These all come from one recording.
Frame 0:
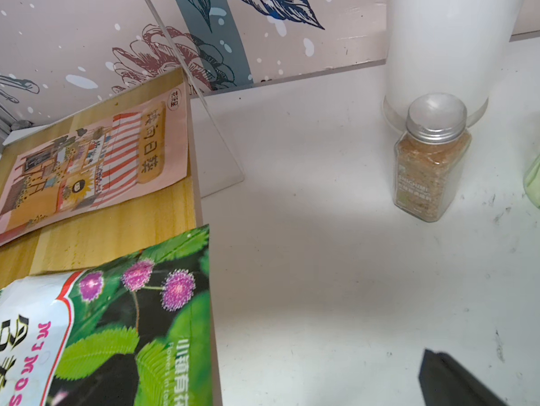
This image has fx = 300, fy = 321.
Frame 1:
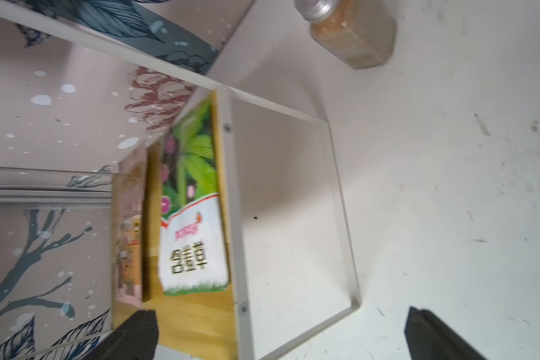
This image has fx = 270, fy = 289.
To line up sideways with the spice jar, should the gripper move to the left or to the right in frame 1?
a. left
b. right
b.
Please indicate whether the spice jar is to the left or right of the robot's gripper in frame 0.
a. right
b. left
a.
